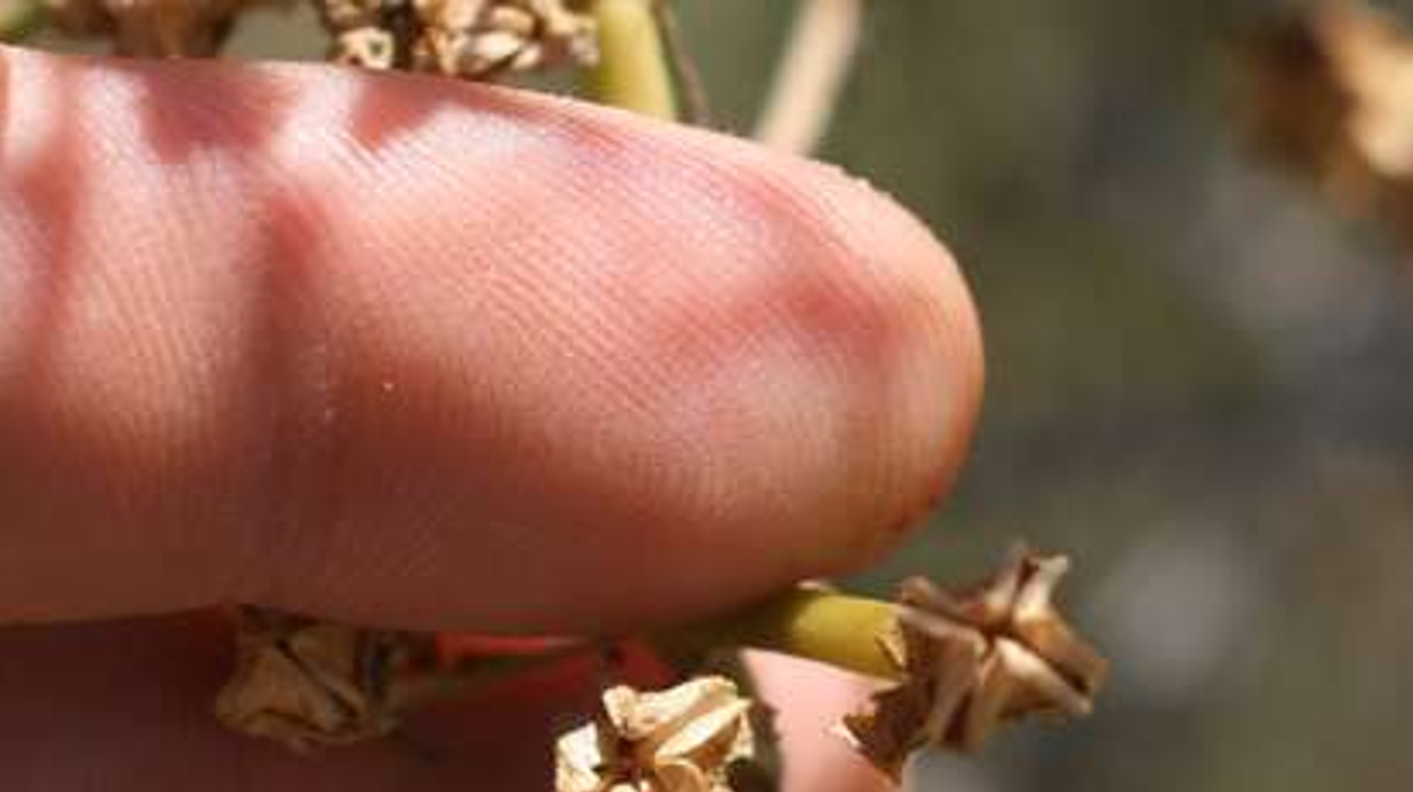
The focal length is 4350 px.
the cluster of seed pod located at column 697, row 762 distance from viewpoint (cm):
13
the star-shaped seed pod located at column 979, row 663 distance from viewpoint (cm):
13
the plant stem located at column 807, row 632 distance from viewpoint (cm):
13
